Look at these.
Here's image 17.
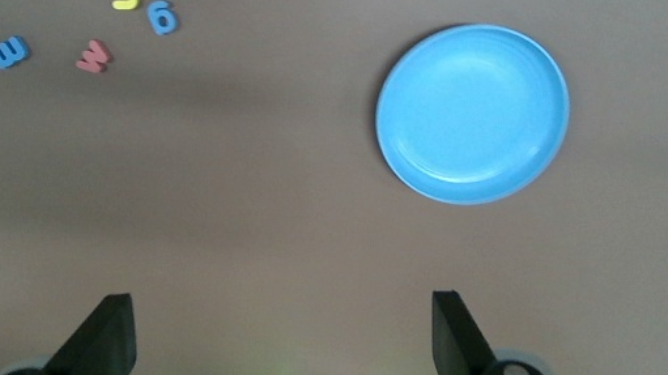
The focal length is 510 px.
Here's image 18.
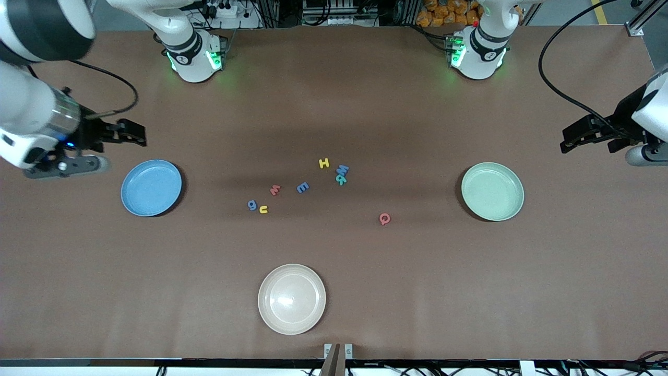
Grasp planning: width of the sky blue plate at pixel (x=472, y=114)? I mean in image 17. ~200 mm
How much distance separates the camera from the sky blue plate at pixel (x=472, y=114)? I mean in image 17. ~542 mm
